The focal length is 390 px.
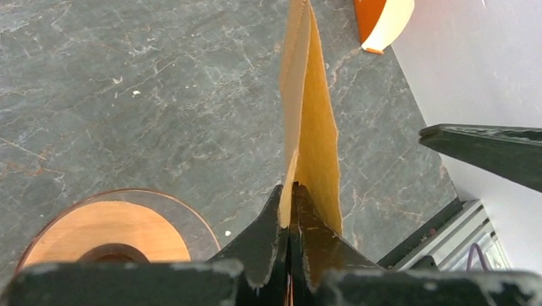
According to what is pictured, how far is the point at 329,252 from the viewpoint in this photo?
83 millimetres

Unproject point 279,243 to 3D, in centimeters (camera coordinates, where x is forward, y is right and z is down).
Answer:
(9.0, 0.2, 2.1)

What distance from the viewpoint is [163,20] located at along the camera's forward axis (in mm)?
511

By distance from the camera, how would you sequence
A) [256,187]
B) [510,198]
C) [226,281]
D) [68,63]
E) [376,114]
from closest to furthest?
[226,281]
[68,63]
[256,187]
[376,114]
[510,198]

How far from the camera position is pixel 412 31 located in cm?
75.5

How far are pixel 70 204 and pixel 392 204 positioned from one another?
47.2cm

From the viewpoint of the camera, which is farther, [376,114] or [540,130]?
[376,114]

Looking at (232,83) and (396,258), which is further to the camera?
(396,258)

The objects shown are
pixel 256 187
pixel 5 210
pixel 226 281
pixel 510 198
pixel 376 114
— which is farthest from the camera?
pixel 510 198

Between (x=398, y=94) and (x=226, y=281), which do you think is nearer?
(x=226, y=281)

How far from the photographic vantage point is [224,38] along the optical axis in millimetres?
551

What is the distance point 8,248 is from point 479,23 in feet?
2.439

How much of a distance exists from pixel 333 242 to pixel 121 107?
16.54 inches

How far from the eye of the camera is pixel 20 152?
39.9 cm

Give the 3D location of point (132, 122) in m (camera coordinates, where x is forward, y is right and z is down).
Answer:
(0.461, -0.161, -0.036)

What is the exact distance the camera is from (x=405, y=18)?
0.655 meters

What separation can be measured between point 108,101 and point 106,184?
0.096 meters

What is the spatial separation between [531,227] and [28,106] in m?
0.825

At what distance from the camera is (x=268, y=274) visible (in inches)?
2.80

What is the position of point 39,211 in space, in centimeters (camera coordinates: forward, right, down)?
(39.5, -22.8, 5.8)

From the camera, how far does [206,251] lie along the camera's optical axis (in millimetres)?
462

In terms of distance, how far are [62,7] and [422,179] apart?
0.610m

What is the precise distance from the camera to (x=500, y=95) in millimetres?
662
